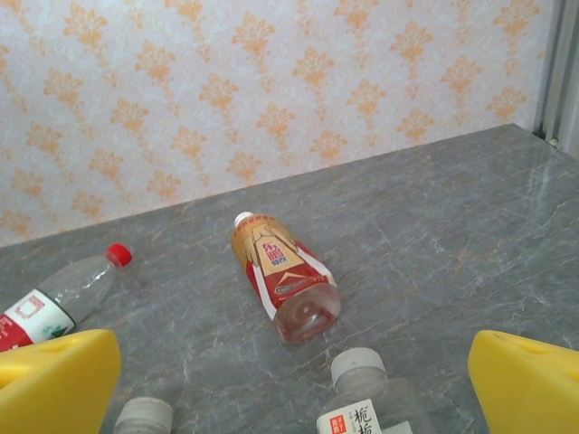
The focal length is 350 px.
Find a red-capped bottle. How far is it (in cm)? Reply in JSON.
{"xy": [50, 308], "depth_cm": 37.9}
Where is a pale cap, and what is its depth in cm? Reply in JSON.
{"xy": [358, 362], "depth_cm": 25.5}
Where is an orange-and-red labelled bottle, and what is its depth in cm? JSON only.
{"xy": [280, 272], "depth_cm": 32.4}
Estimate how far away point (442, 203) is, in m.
0.44
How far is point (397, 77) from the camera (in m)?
0.52
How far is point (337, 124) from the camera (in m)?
0.56
